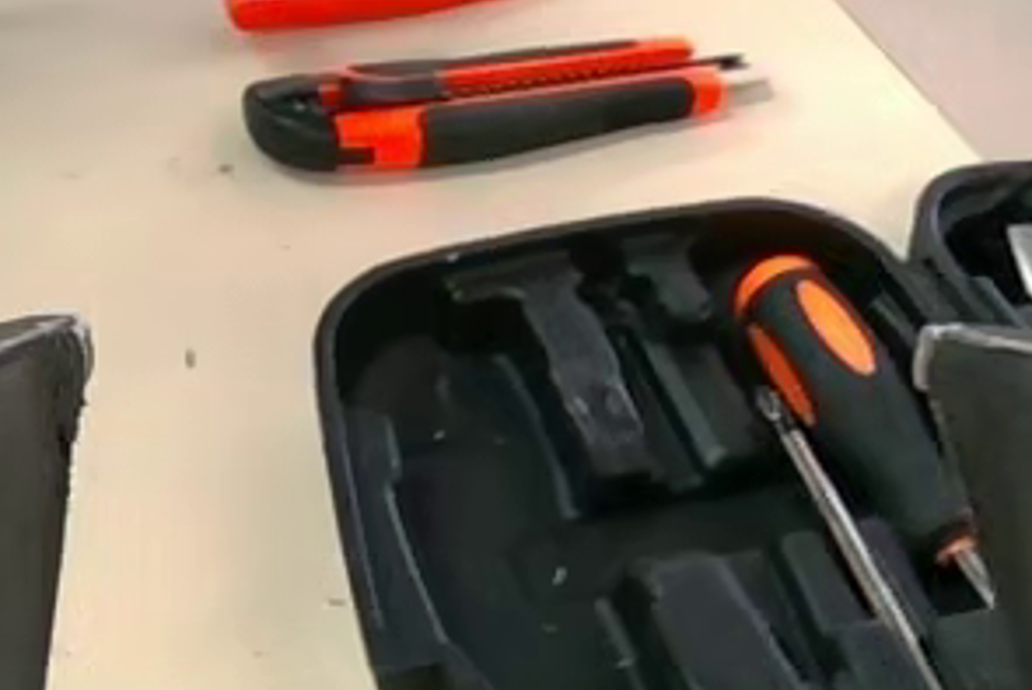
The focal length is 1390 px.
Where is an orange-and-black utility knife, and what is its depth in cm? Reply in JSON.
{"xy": [390, 117], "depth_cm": 37.0}
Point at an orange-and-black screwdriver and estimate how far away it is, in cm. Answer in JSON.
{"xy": [841, 383], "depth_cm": 29.2}
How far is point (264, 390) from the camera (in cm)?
31.9
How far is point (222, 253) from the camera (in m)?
0.354
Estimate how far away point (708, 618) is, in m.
0.249
